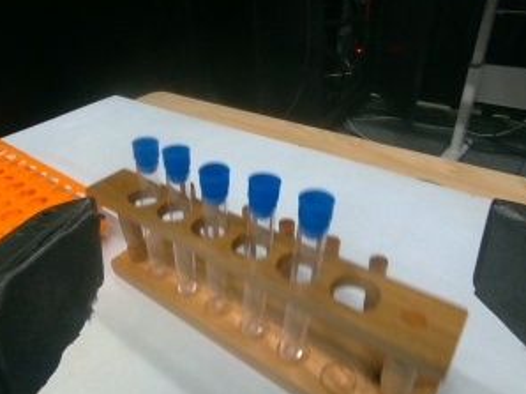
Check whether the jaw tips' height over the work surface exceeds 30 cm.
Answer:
no
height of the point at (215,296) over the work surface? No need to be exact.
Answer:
approximately 2 cm
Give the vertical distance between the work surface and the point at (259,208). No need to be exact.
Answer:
approximately 11 cm
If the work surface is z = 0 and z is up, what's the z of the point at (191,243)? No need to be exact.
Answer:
approximately 8 cm
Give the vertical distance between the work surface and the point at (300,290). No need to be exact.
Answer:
approximately 8 cm
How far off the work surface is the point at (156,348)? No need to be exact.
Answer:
approximately 0 cm
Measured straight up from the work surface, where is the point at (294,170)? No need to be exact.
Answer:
approximately 0 cm
